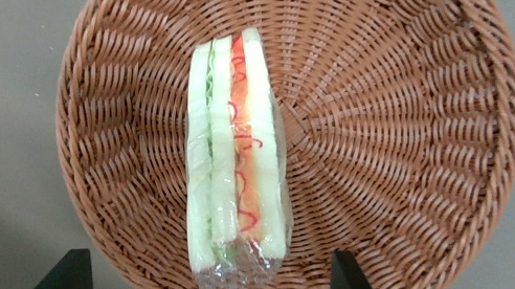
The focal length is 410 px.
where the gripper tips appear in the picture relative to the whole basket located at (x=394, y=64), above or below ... below
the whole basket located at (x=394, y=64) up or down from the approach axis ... up
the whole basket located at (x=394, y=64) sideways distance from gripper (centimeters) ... right: 11.7
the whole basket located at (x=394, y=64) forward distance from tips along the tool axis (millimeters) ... 132
